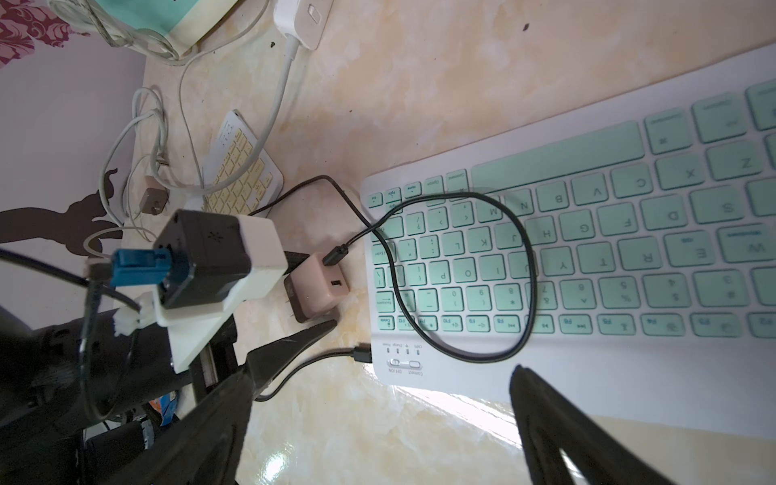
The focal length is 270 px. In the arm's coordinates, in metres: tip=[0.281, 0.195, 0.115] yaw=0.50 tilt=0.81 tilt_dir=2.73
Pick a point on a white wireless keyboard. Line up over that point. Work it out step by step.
White wireless keyboard: pixel (637, 182)
Going straight down, the gripper lands at: (462, 337)
Gap right in the picture ≈ 0.093 m
Gap up in the picture ≈ 0.083 m
Picture right, in the arm's axes = (cos(yaw), sin(yaw)) = (cos(0.50), sin(0.50)) = (0.878, 0.479)
Picture up, in the arm's axes = (-sin(yaw), cos(yaw)) = (-0.479, 0.878)
Move = gap right × picture right + gap up × picture up = 0.093 × (0.878, 0.479) + 0.083 × (-0.479, 0.878) = (0.042, 0.117) m
Target = tip + move = (0.281, 0.195) + (0.042, 0.117) = (0.323, 0.312) m
Length of the move = √(0.042² + 0.117²) = 0.124 m
Lined up to begin with (within 0.02 m)? 0.124 ≥ 0.02, so no
